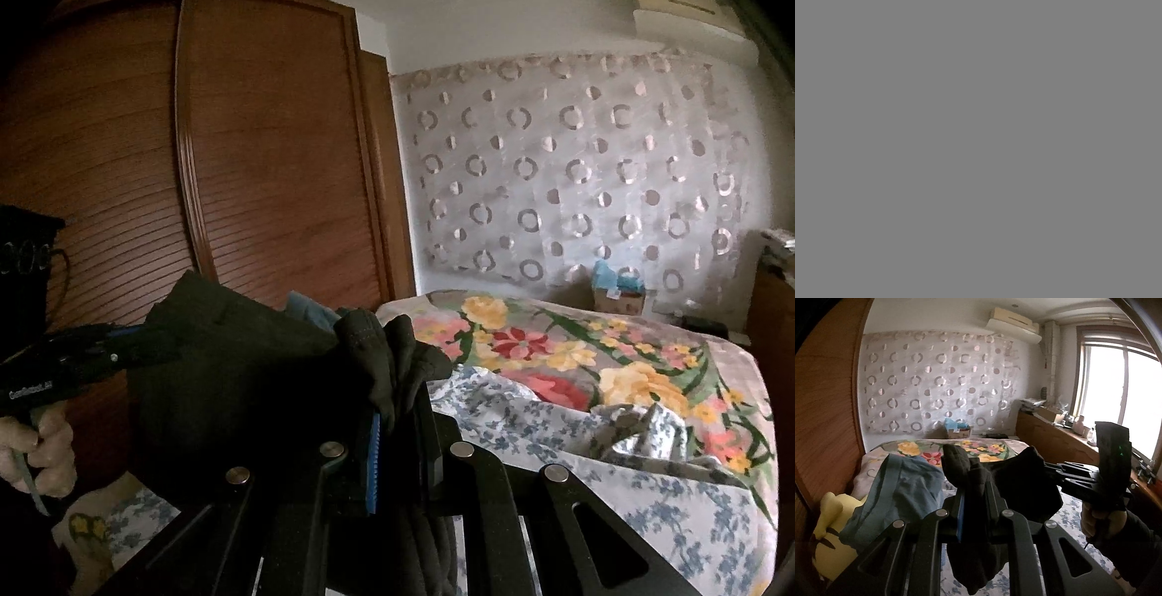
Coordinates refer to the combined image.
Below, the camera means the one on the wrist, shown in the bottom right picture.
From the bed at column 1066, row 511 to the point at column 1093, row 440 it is 1.28 m.
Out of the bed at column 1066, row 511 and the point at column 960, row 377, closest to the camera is the bed at column 1066, row 511.
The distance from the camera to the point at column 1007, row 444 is 1.40 m.
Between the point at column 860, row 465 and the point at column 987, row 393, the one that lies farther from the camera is the point at column 987, row 393.
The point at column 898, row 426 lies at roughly 1.73 m from the camera.
